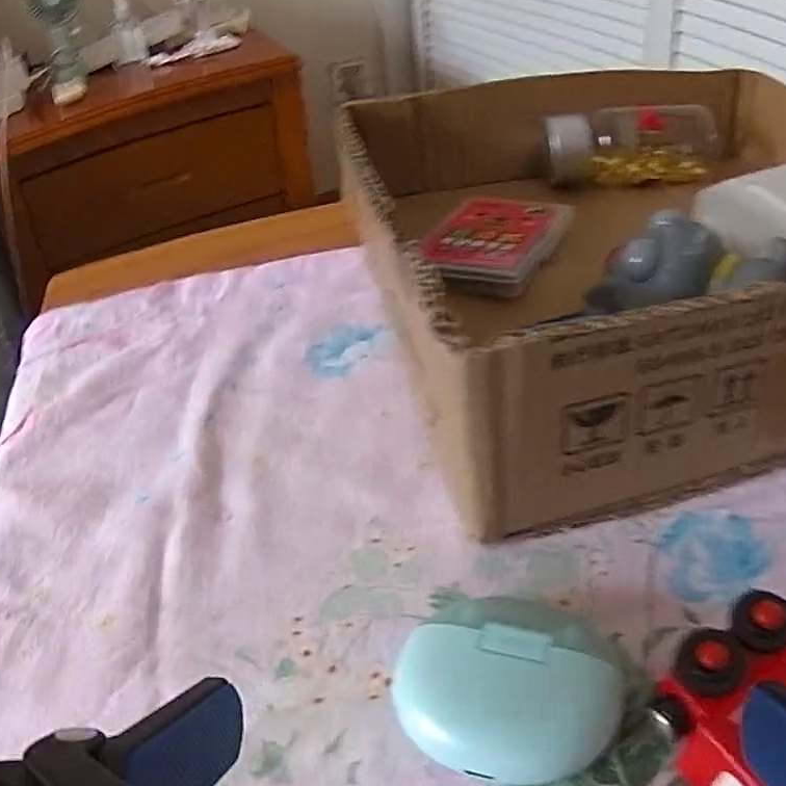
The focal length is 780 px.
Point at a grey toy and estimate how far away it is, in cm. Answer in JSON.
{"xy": [669, 272], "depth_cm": 26.9}
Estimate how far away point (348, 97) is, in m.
1.392
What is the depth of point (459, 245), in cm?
32.2
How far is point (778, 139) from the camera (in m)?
0.402
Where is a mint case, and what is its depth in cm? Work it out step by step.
Pixel: (507, 705)
Endpoints: (413, 629), (606, 751)
Size in pixels = √((606 − 413)² + (751 − 629)²) = 228 px
Real size ≈ 6.0 cm
Depth = focal length × real size / size in pixels = 780 × 6.0 / 228 = 20.5 cm
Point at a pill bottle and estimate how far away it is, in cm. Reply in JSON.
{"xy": [628, 142], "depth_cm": 38.2}
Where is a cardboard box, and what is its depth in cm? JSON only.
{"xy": [761, 418], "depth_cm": 24.5}
